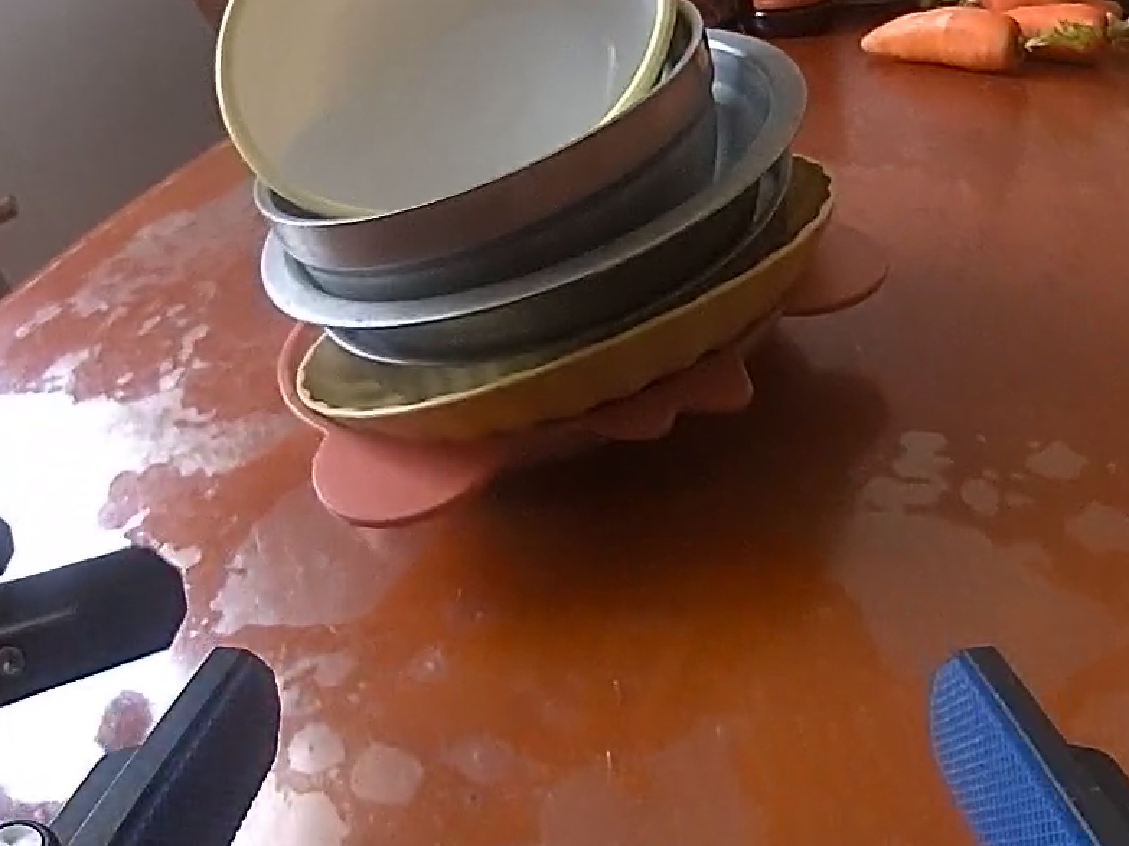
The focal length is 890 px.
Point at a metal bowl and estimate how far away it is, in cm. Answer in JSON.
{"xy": [646, 156], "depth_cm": 17.8}
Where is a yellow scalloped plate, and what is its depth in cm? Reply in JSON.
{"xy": [351, 391], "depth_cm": 20.5}
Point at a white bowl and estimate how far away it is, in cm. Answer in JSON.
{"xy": [463, 0], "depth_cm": 22.2}
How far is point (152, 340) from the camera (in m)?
0.351
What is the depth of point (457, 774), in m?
0.162
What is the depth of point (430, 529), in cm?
22.0
